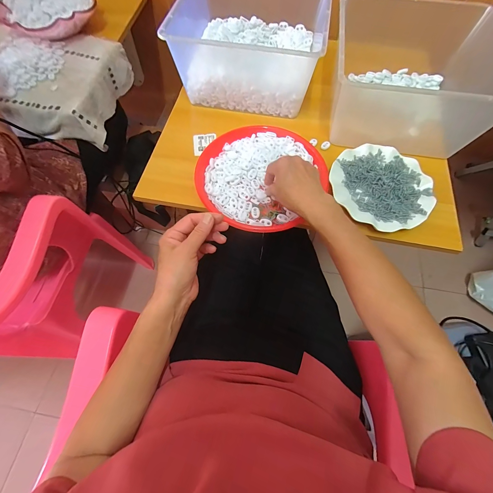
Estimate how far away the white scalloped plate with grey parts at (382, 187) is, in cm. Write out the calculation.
Edges: (330, 186), (433, 186)
Real size ≈ 18.8 cm
Size in pixels = 433 − 330 = 103 px
Focal length ≈ 250 px
Depth = focal length × real size ÷ size in pixels = 250 × 18.8 ÷ 103 = 45.6 cm
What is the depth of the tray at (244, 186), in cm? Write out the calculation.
Edges: (194, 179), (329, 179)
Real size ≈ 25.5 cm
Size in pixels = 329 − 194 = 135 px
Depth = focal length × real size ÷ size in pixels = 250 × 25.5 ÷ 135 = 47.2 cm
